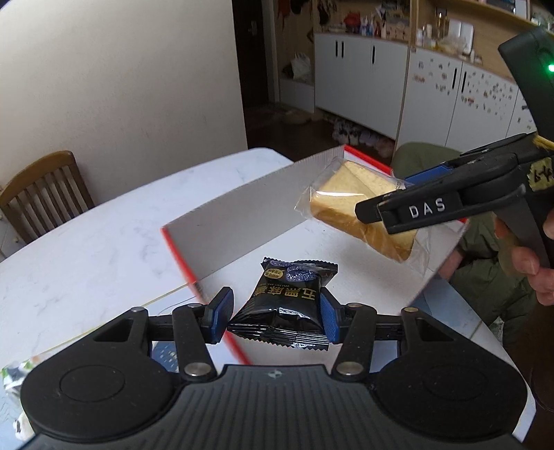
Depth estimate for point (375, 86), please. No need to be exact. Answer: 1695 mm
Is it more than 100 mm from the camera to point (205, 212)? Answer: Yes
Report the depth value at point (481, 108). No need to be exact. Answer: 1062 mm
point (61, 210) vs point (332, 81), which is further away Answer: Point (332, 81)
